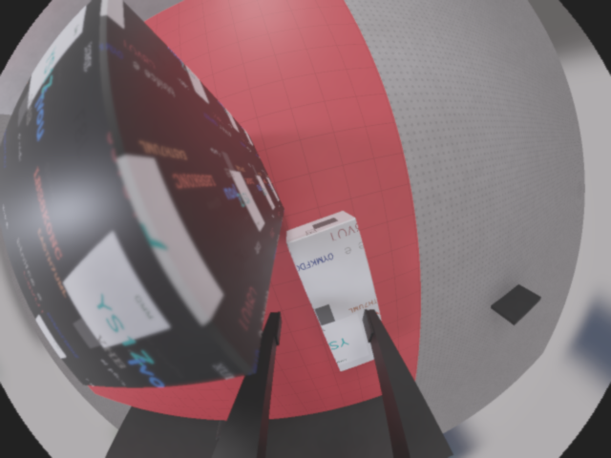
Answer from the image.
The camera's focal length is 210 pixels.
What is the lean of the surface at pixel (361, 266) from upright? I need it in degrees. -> 90
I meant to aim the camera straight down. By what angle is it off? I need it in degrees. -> 13
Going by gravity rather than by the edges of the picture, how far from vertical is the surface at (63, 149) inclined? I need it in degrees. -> 90
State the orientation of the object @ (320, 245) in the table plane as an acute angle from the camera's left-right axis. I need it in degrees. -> 70
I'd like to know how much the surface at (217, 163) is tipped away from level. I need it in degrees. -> 90
